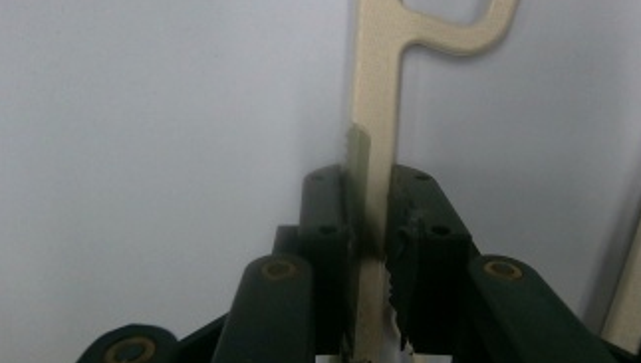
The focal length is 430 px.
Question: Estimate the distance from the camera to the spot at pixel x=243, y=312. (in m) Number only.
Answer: 0.060

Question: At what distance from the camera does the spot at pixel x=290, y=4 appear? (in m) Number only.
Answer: 0.105

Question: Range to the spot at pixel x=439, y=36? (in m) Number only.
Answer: 0.103

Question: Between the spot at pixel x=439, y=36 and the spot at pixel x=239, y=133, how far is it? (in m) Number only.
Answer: 0.054

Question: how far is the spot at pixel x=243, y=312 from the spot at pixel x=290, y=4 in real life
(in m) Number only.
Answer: 0.076

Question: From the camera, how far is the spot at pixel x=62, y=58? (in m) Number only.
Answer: 0.108

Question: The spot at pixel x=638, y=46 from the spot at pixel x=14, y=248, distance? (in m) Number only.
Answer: 0.167

